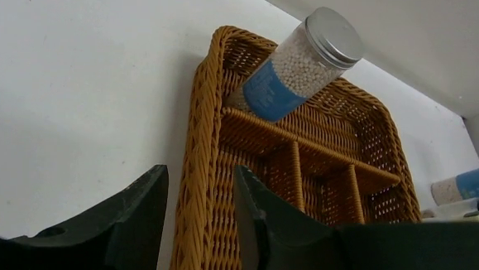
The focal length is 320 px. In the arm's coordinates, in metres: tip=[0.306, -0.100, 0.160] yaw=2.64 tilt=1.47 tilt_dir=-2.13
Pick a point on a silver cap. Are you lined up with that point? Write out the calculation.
Silver cap: at (332, 36)
Where the gripper would land if lowered straight down: (110, 244)
Offset right in the picture ≈ 0.114 m
Offset up in the picture ≈ 0.148 m
Picture right, in the arm's axes = (cos(yaw), sin(yaw)) = (cos(2.64), sin(2.64)) = (-0.877, 0.481)
Picture up, in the arm's axes = (-sin(yaw), cos(yaw)) = (-0.481, -0.877)
Move = offset right × picture right + offset up × picture up = 0.114 × (-0.877, 0.481) + 0.148 × (-0.481, -0.877) = (-0.171, -0.075) m
New position = tip + move = (0.306, -0.100) + (-0.171, -0.075) = (0.135, -0.175) m
Distance to move = √((-0.171)² + (-0.075)²) = 0.187 m
Lined up (within 0.02 m)? 0.187 ≥ 0.02, so no
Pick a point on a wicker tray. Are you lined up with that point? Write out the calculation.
Wicker tray: at (332, 158)
Where the gripper would land if lowered straight down: (110, 244)
Offset right in the picture ≈ 0.211 m
Offset up in the picture ≈ 0.106 m
Picture right, in the arm's axes = (cos(yaw), sin(yaw)) = (cos(2.64), sin(2.64)) = (-0.877, 0.481)
Picture up, in the arm's axes = (-sin(yaw), cos(yaw)) = (-0.481, -0.877)
Move = offset right × picture right + offset up × picture up = 0.211 × (-0.877, 0.481) + 0.106 × (-0.481, -0.877) = (-0.236, 0.009) m
New position = tip + move = (0.306, -0.100) + (-0.236, 0.009) = (0.070, -0.091) m
Distance to move = √((-0.236)² + 0.009²) = 0.236 m
Lined up (within 0.02 m)? 0.236 ≥ 0.02, so no
